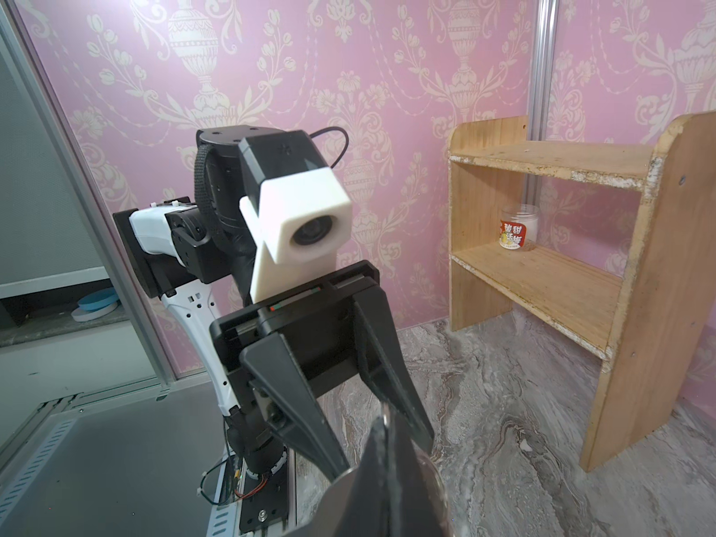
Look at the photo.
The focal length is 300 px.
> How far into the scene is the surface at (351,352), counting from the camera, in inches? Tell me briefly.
The depth of the surface at (351,352) is 8.0 inches.
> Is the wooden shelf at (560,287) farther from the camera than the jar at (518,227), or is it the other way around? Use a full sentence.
Ranking the wooden shelf at (560,287) and the jar at (518,227) by depth, the farther comes out as the jar.
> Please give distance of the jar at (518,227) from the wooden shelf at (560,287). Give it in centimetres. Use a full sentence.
The segment joining the jar at (518,227) and the wooden shelf at (560,287) has a length of 17.7 centimetres.
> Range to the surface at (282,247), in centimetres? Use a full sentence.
Seen from the camera, the surface at (282,247) lies at a depth of 12.9 centimetres.
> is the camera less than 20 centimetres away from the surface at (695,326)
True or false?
False.
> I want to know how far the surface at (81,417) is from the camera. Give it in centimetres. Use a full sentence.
In this image, the depth of the surface at (81,417) is roughly 74.7 centimetres.
